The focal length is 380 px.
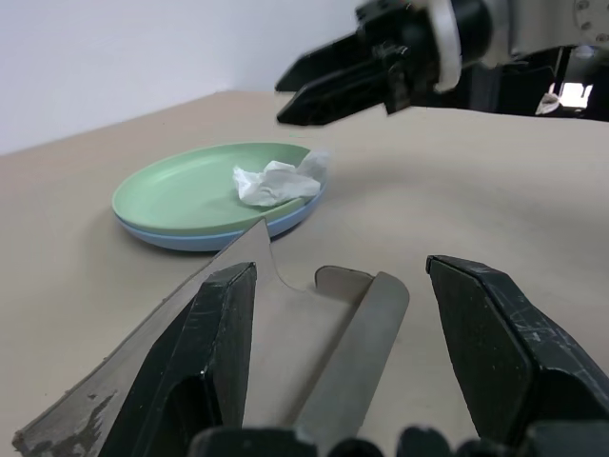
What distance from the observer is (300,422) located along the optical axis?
138 millimetres

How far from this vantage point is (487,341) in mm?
72

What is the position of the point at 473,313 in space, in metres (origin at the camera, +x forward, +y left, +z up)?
(0.078, -0.036, -0.017)

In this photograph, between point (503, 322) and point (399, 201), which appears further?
point (399, 201)

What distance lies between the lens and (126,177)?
424mm

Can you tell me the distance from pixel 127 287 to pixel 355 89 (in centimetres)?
19.8

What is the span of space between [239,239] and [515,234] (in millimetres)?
205

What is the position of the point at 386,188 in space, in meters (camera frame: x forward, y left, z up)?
(0.349, -0.077, 0.039)

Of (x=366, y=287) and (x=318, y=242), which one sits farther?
(x=318, y=242)

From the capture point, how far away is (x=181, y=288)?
0.522ft

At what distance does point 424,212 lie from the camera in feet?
1.009

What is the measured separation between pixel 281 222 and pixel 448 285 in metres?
0.198

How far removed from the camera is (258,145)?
16.96 inches

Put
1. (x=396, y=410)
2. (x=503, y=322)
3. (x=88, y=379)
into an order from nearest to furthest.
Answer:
(x=503, y=322)
(x=88, y=379)
(x=396, y=410)

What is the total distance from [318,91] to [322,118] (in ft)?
0.058

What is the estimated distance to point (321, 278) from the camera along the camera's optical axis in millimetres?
231

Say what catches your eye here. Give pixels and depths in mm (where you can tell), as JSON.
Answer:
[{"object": "mint green plate", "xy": [182, 195], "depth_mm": 363}, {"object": "light blue plate", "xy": [224, 239]}]

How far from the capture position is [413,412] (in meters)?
0.165
